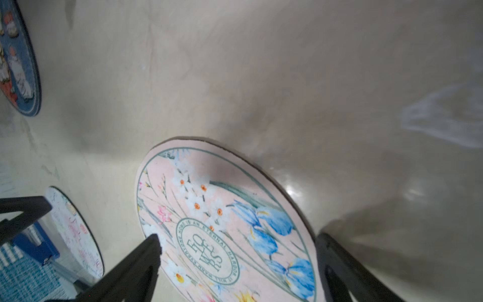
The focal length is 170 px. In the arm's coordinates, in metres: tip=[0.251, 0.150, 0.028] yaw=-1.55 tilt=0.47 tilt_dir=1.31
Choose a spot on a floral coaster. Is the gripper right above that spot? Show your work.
Floral coaster: pixel (229, 227)
Going straight down, the gripper lands at: (252, 223)
Error right in the picture ≈ -0.017 m
Error up in the picture ≈ -0.010 m
Picture right, in the arm's axes = (cos(yaw), sin(yaw)) = (cos(-1.55), sin(-1.55)) = (0.021, -1.000)
Picture up, in the arm's axes = (-sin(yaw), cos(yaw)) = (1.000, 0.021)
Move = error right * picture right + error up * picture up = -0.017 * (0.021, -1.000) + (-0.010) * (1.000, 0.021) = (-0.010, 0.017) m
Goal = tip + move = (0.251, 0.150) + (-0.010, 0.017) = (0.241, 0.167) m
Length of the move = sqrt((-0.010)^2 + 0.017^2) = 0.01972 m
Lined up (within 0.02 m)? 0.01972 < 0.02, so yes
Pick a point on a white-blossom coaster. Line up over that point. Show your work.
White-blossom coaster: pixel (73, 229)
Going straight down, the gripper lands at: (252, 223)
Error right in the picture ≈ -0.345 m
Error up in the picture ≈ -0.151 m
Picture right, in the arm's axes = (cos(yaw), sin(yaw)) = (cos(-1.55), sin(-1.55)) = (0.021, -1.000)
Picture up, in the arm's axes = (-sin(yaw), cos(yaw)) = (1.000, 0.021)
Move = error right * picture right + error up * picture up = -0.345 * (0.021, -1.000) + (-0.151) * (1.000, 0.021) = (-0.158, 0.342) m
Goal = tip + move = (0.251, 0.150) + (-0.158, 0.342) = (0.093, 0.492) m
Length of the move = sqrt((-0.158)^2 + 0.342^2) = 0.377 m
Already lined up (within 0.02 m)? 0.377 >= 0.02, so no
